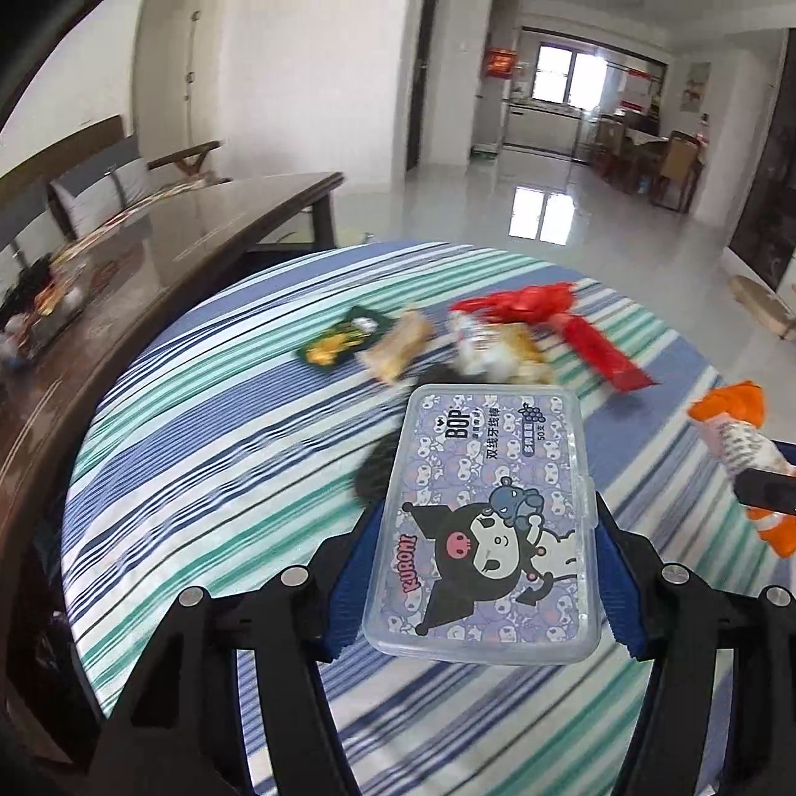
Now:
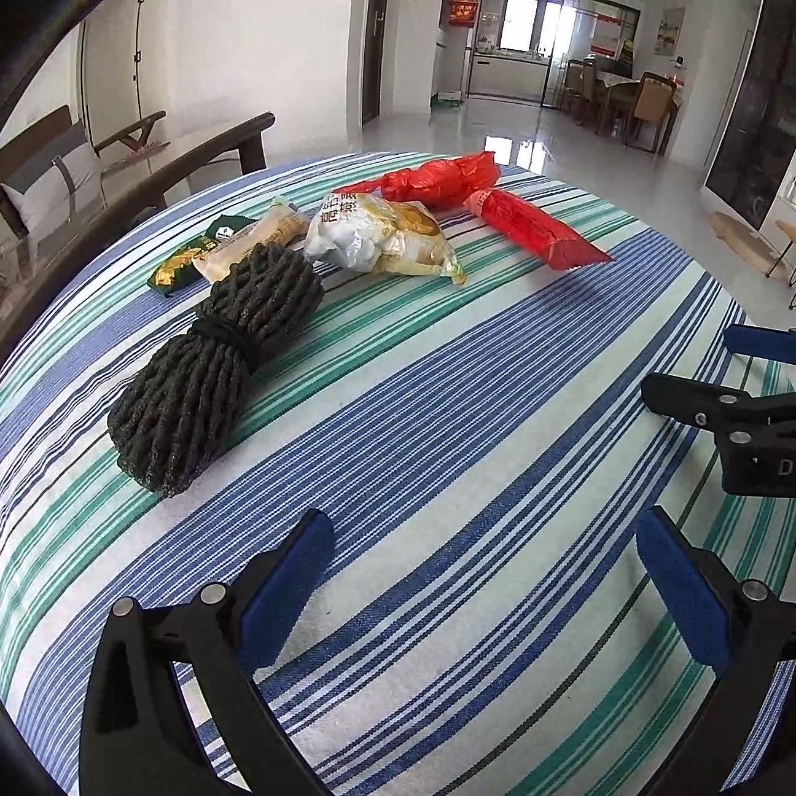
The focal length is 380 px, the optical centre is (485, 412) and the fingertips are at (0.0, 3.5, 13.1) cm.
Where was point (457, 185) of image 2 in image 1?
[547, 309]
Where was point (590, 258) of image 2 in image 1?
[646, 384]
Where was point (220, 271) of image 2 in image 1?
[385, 368]
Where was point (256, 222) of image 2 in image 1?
[398, 322]
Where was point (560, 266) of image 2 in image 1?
[626, 389]
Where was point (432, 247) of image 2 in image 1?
[544, 373]
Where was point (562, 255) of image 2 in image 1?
[627, 381]
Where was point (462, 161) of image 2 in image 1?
[551, 289]
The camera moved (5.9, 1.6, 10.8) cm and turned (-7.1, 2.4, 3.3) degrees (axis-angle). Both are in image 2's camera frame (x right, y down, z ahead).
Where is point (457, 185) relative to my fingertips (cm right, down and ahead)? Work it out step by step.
Match in image 1: (547, 309)
Lens distortion: too large to triangulate
Depth by eye: about 23.5 cm
Right of the camera: about -2.0 cm
Down from the camera: about -16.2 cm
From the fingertips = (right, down, depth) - fingertips = (-2.0, -16.2, 23.5) - (0.0, 3.5, 13.1) = (-2.0, -19.7, 10.4) cm
Would the fingertips close on that exact spot? no
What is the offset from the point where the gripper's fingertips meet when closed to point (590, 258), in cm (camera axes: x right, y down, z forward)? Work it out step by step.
Match in image 1: (646, 384)
Lens distortion: too large to triangulate
Depth by eye: about 19.0 cm
Right of the camera: about 5.7 cm
Down from the camera: about -8.4 cm
From the fingertips = (right, down, depth) - fingertips = (5.7, -8.4, 19.0) - (0.0, 3.5, 13.1) = (5.7, -11.9, 5.9) cm
Would the fingertips close on that exact spot? no
